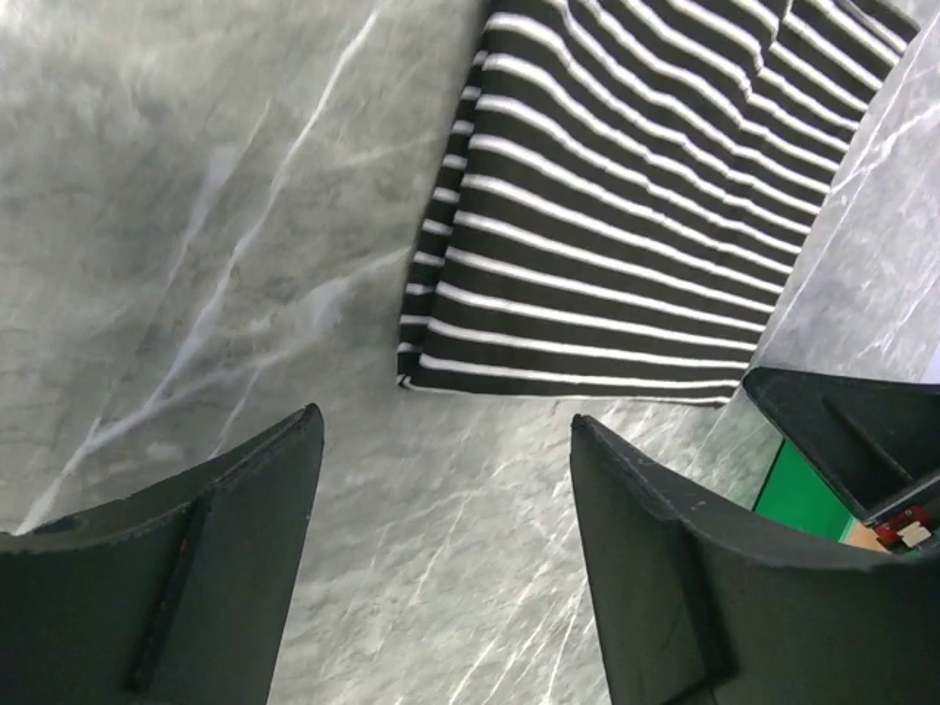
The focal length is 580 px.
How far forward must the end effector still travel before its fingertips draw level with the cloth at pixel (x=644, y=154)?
9.5cm
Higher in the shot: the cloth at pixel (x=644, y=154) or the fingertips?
the cloth at pixel (x=644, y=154)
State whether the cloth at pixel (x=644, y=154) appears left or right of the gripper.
right
